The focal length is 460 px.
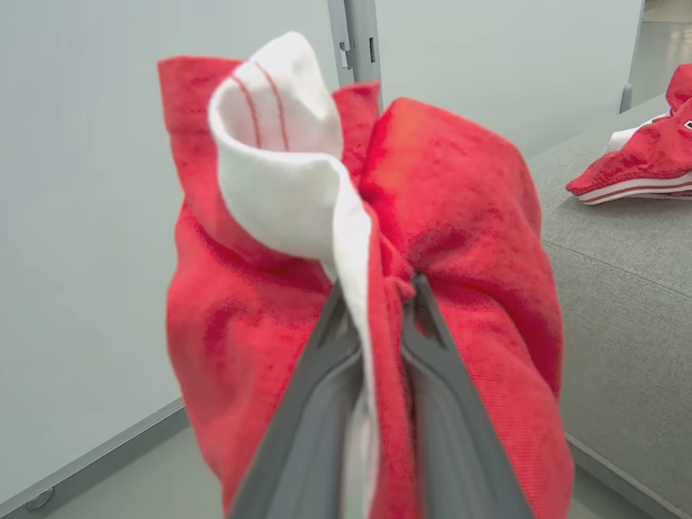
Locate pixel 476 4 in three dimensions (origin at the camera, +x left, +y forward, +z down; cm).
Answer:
(-21.8, 74.5, -42.5)

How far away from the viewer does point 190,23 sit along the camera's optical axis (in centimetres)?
49.9

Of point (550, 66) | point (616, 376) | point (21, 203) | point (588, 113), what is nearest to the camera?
point (616, 376)

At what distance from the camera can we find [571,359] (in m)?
0.43

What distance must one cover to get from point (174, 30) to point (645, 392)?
58.1 cm

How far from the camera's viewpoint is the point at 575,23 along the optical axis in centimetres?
93.5

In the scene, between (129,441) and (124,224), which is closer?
(124,224)

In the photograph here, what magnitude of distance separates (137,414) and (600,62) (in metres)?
1.20

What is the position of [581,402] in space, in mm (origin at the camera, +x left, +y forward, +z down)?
(-234, 442, 142)

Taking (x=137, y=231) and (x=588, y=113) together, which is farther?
(x=588, y=113)

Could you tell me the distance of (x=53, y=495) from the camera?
2.054ft

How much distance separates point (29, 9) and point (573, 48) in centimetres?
98.6

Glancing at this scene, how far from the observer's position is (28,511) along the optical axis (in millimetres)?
609

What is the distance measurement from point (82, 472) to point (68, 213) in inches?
15.51

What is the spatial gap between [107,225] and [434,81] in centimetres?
53.7

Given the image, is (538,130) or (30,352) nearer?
(30,352)

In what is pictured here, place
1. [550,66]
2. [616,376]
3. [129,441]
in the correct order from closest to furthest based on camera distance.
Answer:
[616,376]
[129,441]
[550,66]

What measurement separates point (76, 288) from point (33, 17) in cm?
27.5

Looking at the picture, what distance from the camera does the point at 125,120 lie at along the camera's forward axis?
492 millimetres

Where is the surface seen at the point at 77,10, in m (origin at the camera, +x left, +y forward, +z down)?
(0.252, 0.433, -0.235)

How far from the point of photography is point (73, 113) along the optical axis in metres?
0.46

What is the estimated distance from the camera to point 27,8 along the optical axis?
40.9cm

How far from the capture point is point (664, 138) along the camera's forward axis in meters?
0.39
